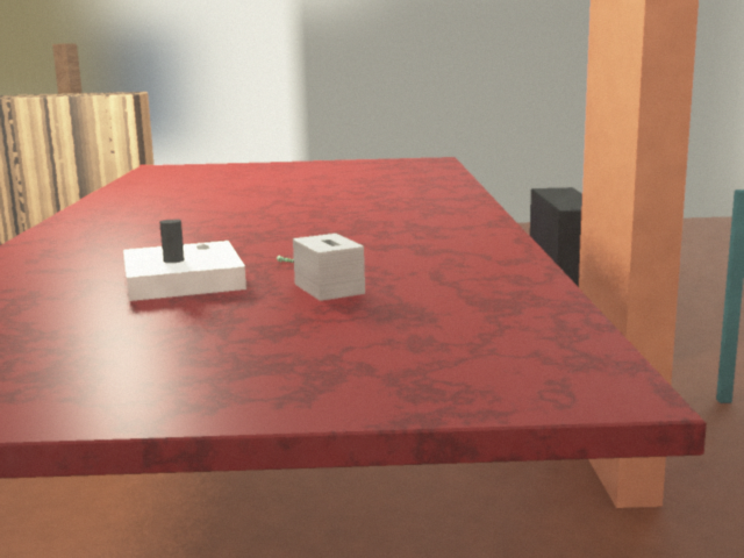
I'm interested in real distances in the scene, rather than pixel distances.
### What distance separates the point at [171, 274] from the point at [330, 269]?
about 19.3 centimetres

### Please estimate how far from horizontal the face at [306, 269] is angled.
about 90 deg

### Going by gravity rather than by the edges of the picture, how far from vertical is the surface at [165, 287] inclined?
about 0 deg

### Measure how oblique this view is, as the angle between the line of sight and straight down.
about 75 deg

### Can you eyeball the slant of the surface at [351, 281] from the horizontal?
about 90 deg

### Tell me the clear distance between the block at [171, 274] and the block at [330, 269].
about 6.1 centimetres

